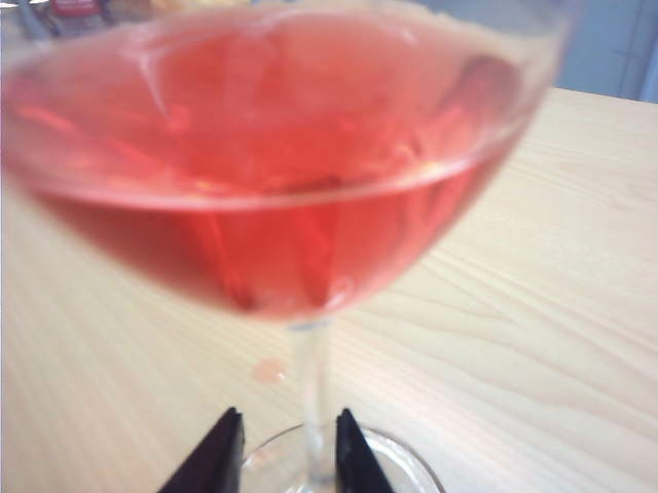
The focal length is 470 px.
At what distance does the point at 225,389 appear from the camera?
184 mm

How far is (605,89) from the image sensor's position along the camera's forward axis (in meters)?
1.488

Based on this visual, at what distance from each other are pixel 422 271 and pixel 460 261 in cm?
2.3

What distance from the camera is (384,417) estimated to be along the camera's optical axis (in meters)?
0.170

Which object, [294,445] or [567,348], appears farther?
[567,348]

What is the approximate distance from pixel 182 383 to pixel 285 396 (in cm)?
4.3

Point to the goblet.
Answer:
[268,185]

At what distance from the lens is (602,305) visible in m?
0.212

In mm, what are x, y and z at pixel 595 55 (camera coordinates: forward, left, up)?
(1460, -812, 589)

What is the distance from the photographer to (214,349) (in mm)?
203

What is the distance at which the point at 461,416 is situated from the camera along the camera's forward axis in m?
0.168

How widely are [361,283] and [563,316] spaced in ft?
0.305

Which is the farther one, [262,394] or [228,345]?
[228,345]

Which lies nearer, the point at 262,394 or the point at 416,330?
the point at 262,394

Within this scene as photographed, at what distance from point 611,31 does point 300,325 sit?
160.7cm

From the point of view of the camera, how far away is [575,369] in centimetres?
18.3

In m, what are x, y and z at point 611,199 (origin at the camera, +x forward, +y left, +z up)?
(0.292, -0.172, 0.028)

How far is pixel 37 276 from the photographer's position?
10.13 inches
